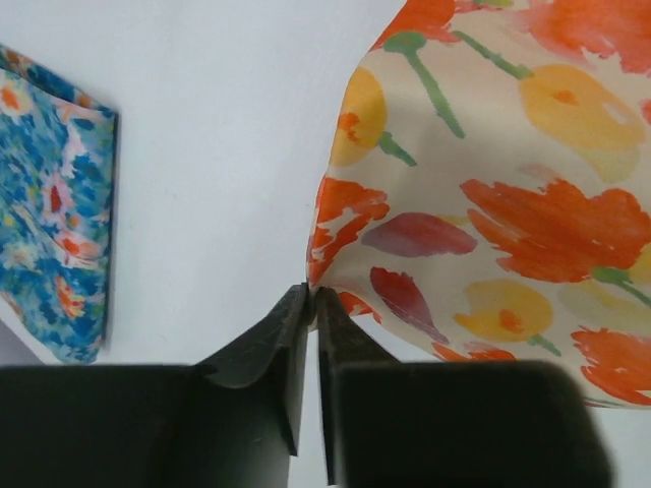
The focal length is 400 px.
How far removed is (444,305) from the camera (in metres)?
0.159

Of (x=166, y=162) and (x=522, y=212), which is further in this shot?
(x=166, y=162)

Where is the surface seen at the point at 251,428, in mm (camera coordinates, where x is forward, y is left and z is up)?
(58, 11, -26)

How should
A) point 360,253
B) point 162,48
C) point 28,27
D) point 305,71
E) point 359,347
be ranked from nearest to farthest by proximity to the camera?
point 359,347, point 360,253, point 305,71, point 162,48, point 28,27

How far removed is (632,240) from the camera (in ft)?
0.403

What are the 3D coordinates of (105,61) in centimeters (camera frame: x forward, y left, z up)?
(24.4, 13.9, 11.7)

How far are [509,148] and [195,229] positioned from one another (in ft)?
0.635

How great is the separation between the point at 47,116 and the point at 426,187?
25.4cm

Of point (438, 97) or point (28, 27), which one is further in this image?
point (28, 27)

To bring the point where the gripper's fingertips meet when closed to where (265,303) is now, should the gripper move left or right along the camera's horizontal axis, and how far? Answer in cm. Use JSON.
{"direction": "left", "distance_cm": 3.3}

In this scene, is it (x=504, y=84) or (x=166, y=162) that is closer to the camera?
(x=504, y=84)

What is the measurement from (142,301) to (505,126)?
0.288 m

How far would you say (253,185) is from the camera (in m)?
0.220

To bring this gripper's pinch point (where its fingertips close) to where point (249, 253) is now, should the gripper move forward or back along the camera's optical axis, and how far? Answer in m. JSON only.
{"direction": "forward", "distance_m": 0.090}

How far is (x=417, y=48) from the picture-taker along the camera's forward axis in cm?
13.0

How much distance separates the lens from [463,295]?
15.4 cm

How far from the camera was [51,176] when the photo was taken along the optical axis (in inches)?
11.27

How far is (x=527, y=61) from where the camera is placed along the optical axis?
0.393ft

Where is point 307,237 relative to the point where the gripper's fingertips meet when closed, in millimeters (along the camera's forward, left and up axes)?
(65, 5, 23)

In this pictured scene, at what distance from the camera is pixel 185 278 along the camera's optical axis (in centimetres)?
27.7

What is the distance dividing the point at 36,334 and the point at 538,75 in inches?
15.83

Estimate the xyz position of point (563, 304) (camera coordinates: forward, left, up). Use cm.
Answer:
(13.9, -8.2, -1.9)

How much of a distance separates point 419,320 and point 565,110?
0.091 metres

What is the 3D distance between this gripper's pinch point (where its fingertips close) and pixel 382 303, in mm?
33

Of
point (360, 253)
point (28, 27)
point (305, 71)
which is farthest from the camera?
point (28, 27)

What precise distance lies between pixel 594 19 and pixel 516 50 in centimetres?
2.1

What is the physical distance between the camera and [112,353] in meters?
0.367
